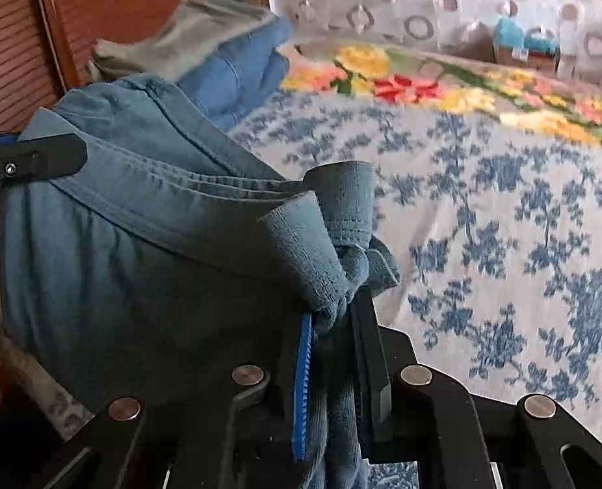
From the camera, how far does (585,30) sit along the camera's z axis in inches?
52.63

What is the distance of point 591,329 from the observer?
0.220 meters

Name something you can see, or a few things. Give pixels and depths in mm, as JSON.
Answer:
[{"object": "pants", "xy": [125, 263], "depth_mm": 152}]

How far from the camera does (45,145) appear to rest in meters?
0.154

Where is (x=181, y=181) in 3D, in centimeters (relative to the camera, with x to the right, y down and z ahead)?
(-4.8, -2.4, 15.7)

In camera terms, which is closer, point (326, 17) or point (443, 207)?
point (443, 207)

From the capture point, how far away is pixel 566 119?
89.5 cm

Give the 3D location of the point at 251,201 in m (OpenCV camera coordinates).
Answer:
(-0.018, -0.015, 0.145)

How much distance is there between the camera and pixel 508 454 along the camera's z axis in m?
0.067

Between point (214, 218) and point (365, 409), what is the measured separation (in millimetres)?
94

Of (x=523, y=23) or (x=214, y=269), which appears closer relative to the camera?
(x=214, y=269)

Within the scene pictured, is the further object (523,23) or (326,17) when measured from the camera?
(326,17)

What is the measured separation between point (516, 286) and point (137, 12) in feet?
3.220

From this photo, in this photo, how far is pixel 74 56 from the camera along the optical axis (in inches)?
28.58

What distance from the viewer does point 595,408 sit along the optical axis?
181 mm

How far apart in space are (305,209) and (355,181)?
29 millimetres

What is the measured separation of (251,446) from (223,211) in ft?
0.308

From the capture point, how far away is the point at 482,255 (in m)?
0.283
